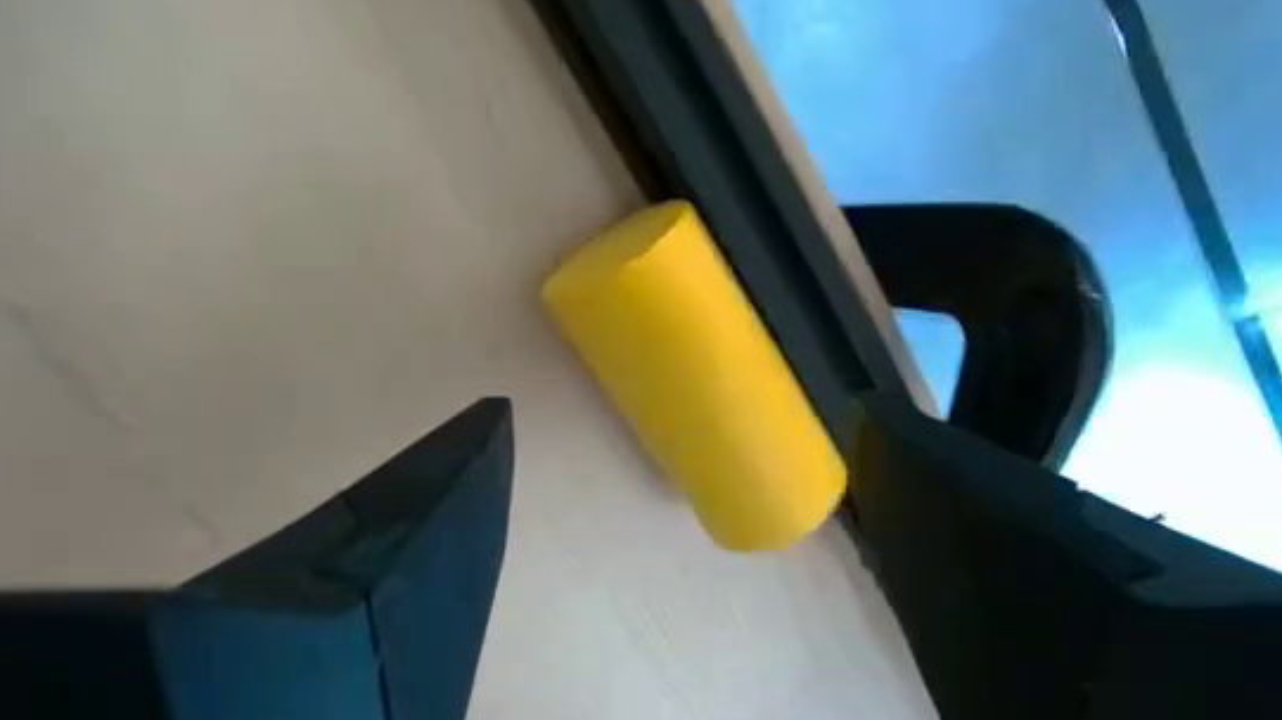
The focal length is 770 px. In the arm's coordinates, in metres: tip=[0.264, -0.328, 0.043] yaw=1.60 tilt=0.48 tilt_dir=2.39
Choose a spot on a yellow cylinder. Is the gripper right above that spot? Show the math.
Yellow cylinder: pixel (655, 313)
Going straight down, the gripper lands at: (563, 394)
Error right in the image ~ 0.009 m
Error up in the image ~ 0.017 m
Image right, in the arm's axes = (cos(yaw), sin(yaw)) = (cos(1.60), sin(1.60)) = (-0.029, 1.000)
Image up, in the arm's axes = (-sin(yaw), cos(yaw)) = (-1.000, -0.029)
Move = error right * image right + error up * image up = 0.009 * (-0.029, 1.000) + 0.017 * (-1.000, -0.029) = (-0.017, 0.009) m
Target = tip + move = (0.264, -0.328) + (-0.017, 0.009) = (0.247, -0.319) m
Distance to move = sqrt((-0.017)**2 + 0.009**2) = 0.019 m
Lined up (within 0.02 m)? 0.019 < 0.02, so yes
